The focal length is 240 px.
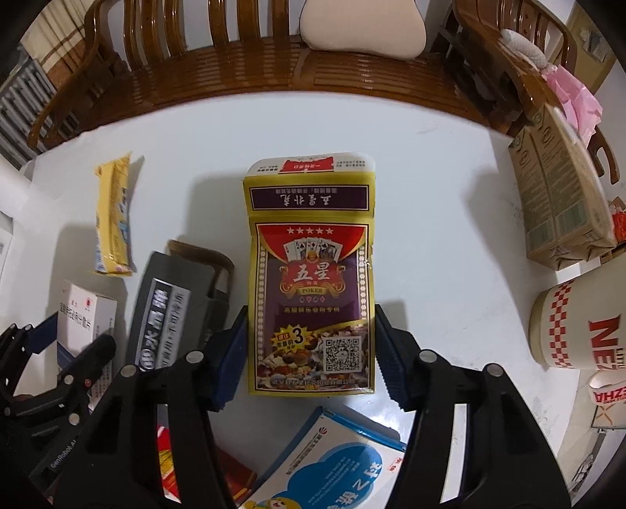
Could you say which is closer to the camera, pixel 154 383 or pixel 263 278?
pixel 154 383

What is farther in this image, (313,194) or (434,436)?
(313,194)

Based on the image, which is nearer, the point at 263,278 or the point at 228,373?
the point at 228,373

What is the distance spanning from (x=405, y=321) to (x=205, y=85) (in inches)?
30.76

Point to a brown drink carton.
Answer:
(556, 196)

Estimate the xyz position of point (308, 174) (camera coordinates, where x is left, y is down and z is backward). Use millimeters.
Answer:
(2, -32, -95)

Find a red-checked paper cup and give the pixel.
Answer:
[579,325]

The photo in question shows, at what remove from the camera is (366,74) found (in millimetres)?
549

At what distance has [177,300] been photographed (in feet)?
0.364

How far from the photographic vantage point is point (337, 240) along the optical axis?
4.28 inches

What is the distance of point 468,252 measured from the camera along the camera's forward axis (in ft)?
0.475

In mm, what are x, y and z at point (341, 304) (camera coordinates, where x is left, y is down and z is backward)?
(-13, 24, -106)

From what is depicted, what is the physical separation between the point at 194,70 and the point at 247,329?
91.9cm

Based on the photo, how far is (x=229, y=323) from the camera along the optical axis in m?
0.132

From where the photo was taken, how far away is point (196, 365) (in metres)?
0.069

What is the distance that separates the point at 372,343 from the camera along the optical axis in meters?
0.101

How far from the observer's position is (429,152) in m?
0.171

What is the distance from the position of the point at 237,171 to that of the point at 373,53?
0.769 meters

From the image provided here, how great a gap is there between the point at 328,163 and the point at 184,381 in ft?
0.324
